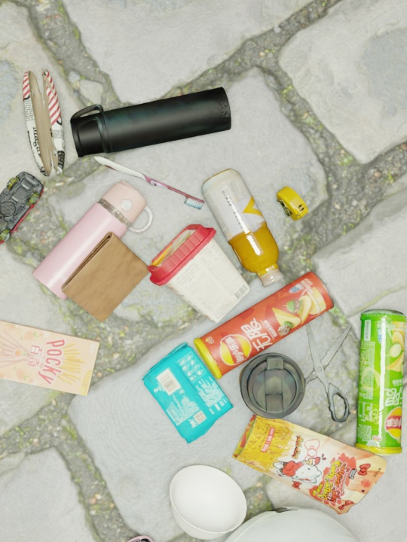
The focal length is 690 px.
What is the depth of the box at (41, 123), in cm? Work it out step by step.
Edges: (32, 71), (48, 176)
True size across the line of sight ≈ 16.3 cm
Size in the image = √((48 - 32)² + (176 - 71)²) = 106 px
Depth = focal length × true size / size in the image = 690 × 16.3 / 106 = 106.1 cm
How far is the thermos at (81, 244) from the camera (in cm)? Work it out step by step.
Edges: (138, 191), (46, 288)
True size across the line of sight ≈ 20.4 cm
Size in the image = √((138 - 46)² + (288 - 191)²) = 134 px
Depth = focal length × true size / size in the image = 690 × 20.4 / 134 = 105.0 cm
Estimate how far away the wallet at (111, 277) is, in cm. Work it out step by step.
Edges: (131, 250), (79, 306)
True size across the line of sight ≈ 11.5 cm
Size in the image = √((131 - 79)² + (306 - 250)²) = 76 px
Depth = focal length × true size / size in the image = 690 × 11.5 / 76 = 104.4 cm
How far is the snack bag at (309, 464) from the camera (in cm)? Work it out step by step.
Edges: (246, 424), (372, 487)
True size across the line of sight ≈ 21.3 cm
Size in the image = √((372 - 246)² + (487 - 424)²) = 141 px
Depth = focal length × true size / size in the image = 690 × 21.3 / 141 = 104.2 cm
